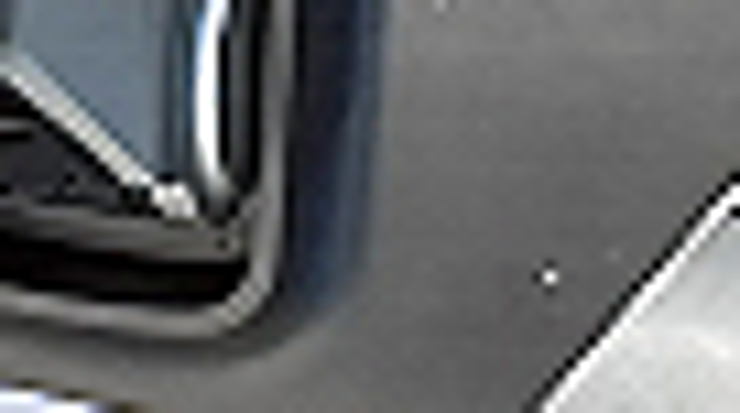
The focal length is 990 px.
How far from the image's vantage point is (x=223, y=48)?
0.345m

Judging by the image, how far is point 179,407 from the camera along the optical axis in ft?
1.396

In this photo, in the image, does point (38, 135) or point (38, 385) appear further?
point (38, 385)

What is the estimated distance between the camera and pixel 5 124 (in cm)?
30.7

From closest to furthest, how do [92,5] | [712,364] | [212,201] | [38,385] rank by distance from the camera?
1. [92,5]
2. [212,201]
3. [38,385]
4. [712,364]

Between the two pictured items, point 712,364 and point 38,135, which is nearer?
point 38,135

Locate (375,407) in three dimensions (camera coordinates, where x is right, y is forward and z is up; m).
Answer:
(0.000, 0.405, -0.079)

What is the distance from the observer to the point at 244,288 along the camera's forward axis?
385 mm

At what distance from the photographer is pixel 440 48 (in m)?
0.390

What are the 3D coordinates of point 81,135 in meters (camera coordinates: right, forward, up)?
(-0.092, 0.304, 0.022)

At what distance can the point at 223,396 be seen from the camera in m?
0.419

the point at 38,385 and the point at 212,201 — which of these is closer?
the point at 212,201

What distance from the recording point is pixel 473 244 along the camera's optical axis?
39.2 cm

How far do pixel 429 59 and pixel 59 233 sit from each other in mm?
200

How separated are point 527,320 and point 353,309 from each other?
66 mm

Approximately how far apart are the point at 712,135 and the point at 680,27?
0.041 meters

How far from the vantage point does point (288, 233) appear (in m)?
0.391

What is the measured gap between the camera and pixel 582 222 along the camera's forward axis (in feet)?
1.269

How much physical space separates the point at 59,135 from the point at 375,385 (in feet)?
0.541

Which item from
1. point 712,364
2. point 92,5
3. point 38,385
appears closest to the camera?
point 92,5

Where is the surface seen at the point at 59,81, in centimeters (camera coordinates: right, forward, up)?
(-9.3, 28.4, 3.7)

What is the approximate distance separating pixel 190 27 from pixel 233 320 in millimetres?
119

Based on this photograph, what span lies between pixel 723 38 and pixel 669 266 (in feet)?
0.280
